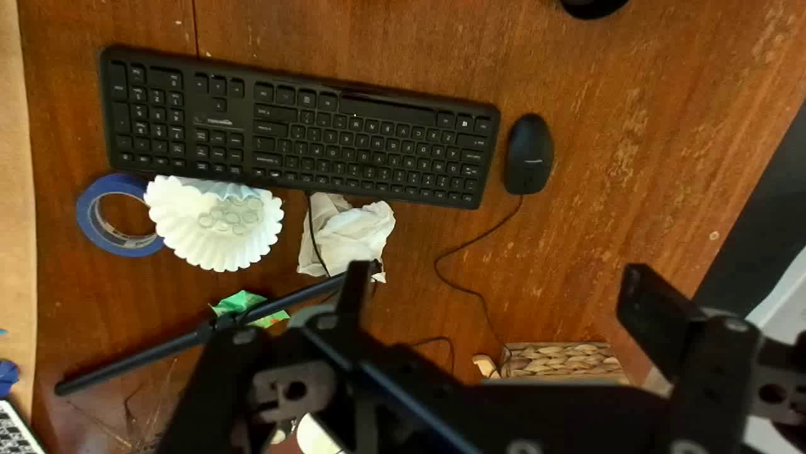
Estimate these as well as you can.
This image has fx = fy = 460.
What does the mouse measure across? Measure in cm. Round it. 6 centimeters
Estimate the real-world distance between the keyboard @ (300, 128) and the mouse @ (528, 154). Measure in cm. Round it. 28 centimeters
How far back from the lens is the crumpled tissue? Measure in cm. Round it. 62 centimeters
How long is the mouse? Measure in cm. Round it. 11 centimeters
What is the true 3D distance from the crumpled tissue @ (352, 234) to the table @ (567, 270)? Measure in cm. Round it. 35 centimeters
